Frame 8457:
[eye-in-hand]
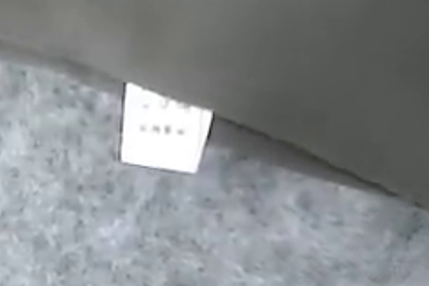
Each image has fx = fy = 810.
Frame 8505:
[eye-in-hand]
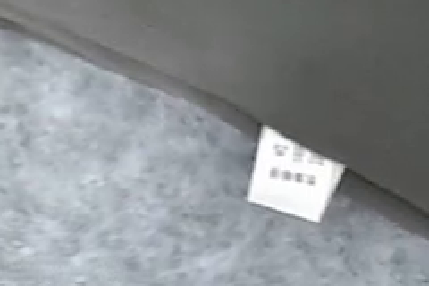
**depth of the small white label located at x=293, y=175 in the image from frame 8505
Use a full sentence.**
The distance from the camera to the small white label located at x=293, y=175 in the image from frame 8505 is 6.0 inches.

